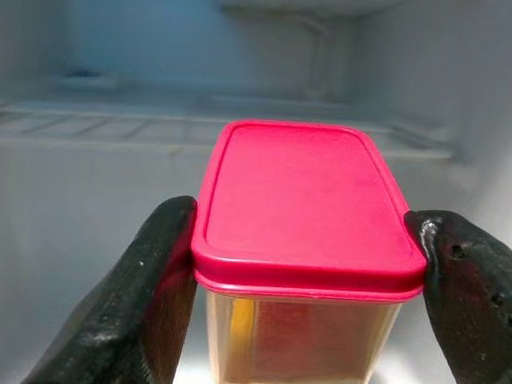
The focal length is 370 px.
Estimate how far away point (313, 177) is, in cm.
11.4
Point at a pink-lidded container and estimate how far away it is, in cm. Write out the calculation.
Location: (309, 263)
Edges: (194, 257), (424, 270)
Span in pixels = √((424 − 194)² + (270 − 257)²) = 230 px
Physical span ≈ 5.1 cm
Depth = focal length × physical span ÷ span in pixels = 370 × 5.1 ÷ 230 = 8.2 cm
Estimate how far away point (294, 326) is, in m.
0.091
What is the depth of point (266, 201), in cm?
10.0
